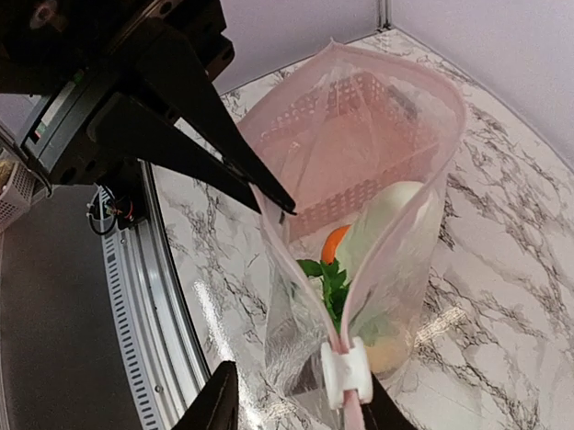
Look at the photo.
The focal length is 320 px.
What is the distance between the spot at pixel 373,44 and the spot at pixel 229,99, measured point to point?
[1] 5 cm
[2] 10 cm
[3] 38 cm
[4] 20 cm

3

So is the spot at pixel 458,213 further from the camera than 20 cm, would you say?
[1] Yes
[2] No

1

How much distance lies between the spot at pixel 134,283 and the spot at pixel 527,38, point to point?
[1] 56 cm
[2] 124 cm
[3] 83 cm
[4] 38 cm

3

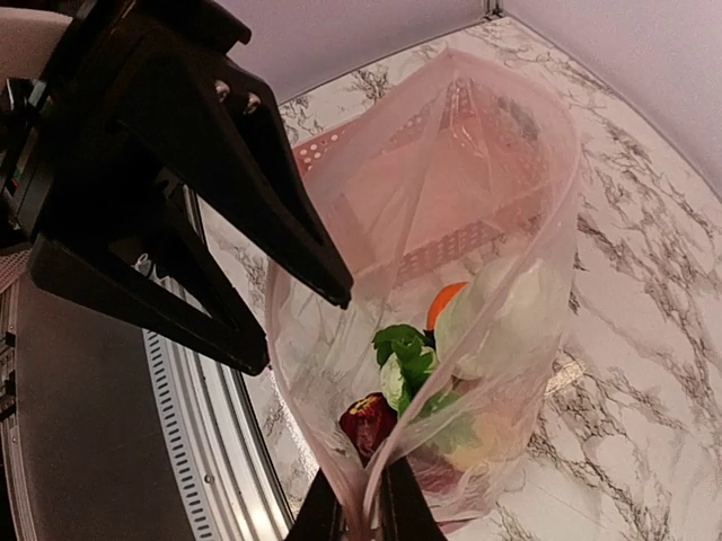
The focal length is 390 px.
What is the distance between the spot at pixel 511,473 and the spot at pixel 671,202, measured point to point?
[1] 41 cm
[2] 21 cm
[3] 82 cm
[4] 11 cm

1

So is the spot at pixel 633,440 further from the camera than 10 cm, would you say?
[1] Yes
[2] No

1

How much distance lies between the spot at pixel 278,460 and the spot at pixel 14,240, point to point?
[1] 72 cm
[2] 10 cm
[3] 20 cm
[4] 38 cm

4

